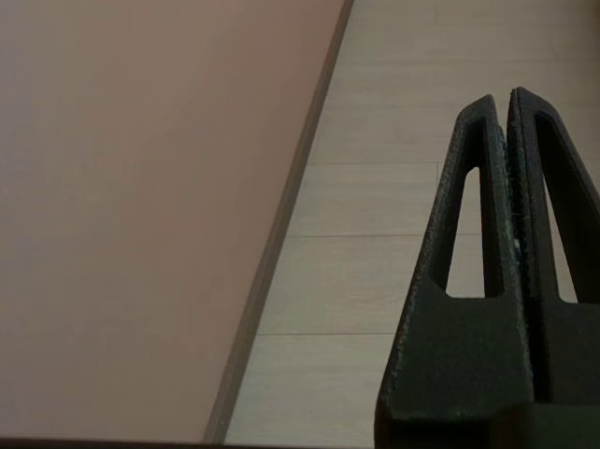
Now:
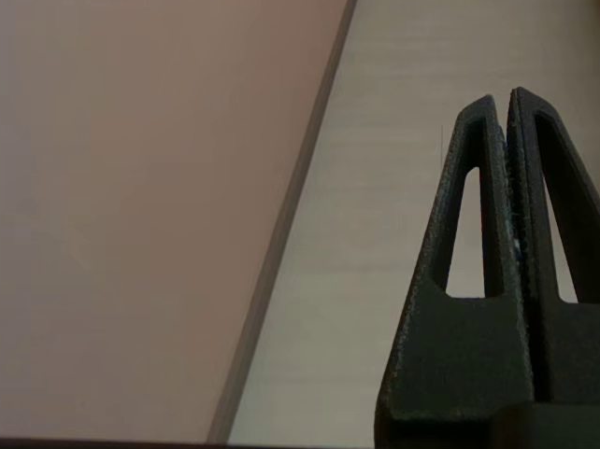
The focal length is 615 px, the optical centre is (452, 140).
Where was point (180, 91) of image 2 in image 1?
[129, 160]
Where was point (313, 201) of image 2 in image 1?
[296, 251]
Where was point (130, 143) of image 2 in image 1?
[58, 236]
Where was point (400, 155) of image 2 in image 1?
[392, 197]
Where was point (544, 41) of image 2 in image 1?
[547, 65]
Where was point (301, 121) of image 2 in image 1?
[284, 162]
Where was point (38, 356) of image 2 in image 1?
out of view
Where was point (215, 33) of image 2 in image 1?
[176, 84]
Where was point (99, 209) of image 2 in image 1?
[12, 328]
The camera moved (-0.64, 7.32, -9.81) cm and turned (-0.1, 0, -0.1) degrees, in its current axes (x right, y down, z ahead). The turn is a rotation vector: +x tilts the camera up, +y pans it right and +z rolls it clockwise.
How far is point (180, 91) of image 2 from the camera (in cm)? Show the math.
Same point in image 1: (129, 160)
Lens distortion: small
Without the rotation = (129, 160) rotated by (0.1, 0, 0.1) degrees = (129, 158)
Shift in y = 158 - 91 = 67 px
Pixels from centre = 158 - 140 = 18 px
Depth = (focal length * move down - pixels from centre * move ahead) / shift = (615 * 7.32 - 18 * (-9.81)) / 67 = (4501.8 - (-176.58)) / 67 = 4678.38 / 67 = 69.8 cm
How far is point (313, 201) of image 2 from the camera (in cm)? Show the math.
Same point in image 1: (296, 251)
Lens distortion: small
Without the rotation = (296, 251) rotated by (0.1, 0, 0.1) degrees = (296, 250)
Shift in y = 250 - 201 = 49 px
Pixels from centre = 250 - 140 = 110 px
Depth = (focal length * move down - pixels from centre * move ahead) / shift = (615 * 7.32 - 110 * (-9.81)) / 49 = (4501.8 - (-1079.1)) / 49 = 5580.9 / 49 = 113.9 cm
